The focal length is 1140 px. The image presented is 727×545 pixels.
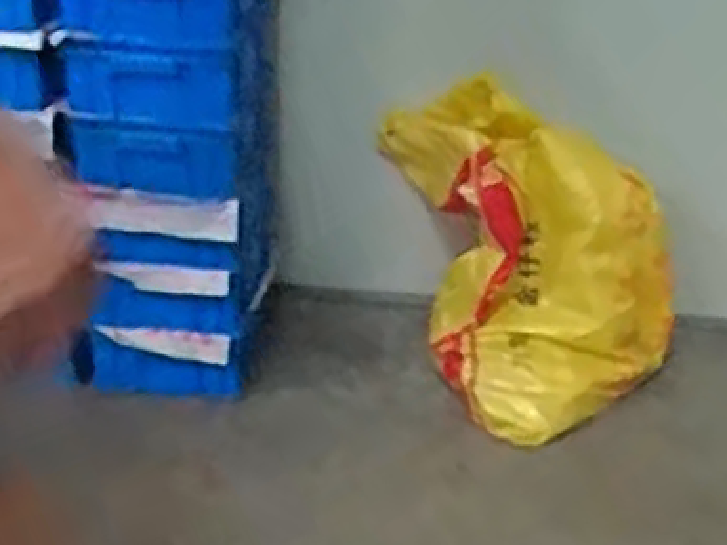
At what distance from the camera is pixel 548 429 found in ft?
5.793

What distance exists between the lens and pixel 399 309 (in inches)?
82.90

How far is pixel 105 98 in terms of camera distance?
5.474 feet

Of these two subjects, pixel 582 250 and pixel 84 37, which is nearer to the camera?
pixel 84 37

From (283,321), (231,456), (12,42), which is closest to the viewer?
(12,42)

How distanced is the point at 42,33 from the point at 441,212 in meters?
0.731

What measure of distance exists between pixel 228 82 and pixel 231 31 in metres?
0.100

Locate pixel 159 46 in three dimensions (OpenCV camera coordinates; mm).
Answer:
(-291, -324, 1663)

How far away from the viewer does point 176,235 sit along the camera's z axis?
170.6 centimetres

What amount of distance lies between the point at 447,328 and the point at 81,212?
1.980ft

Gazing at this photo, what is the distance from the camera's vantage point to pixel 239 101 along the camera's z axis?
5.928 feet

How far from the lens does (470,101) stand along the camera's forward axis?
182.4 centimetres

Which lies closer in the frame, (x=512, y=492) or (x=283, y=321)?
(x=512, y=492)

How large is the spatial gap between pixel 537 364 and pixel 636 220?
0.279 metres

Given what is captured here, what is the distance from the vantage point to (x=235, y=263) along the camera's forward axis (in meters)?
1.742

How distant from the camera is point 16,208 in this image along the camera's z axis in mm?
564

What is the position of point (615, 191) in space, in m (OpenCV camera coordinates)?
(0.398, -0.128, 1.788)

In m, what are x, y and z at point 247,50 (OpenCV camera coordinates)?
(-0.173, -0.332, 1.727)

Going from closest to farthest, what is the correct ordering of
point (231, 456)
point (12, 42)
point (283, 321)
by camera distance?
point (12, 42) → point (231, 456) → point (283, 321)

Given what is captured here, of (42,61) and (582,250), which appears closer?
(42,61)

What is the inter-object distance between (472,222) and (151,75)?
577mm

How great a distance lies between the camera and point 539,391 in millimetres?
1757

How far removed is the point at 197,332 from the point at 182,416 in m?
0.134
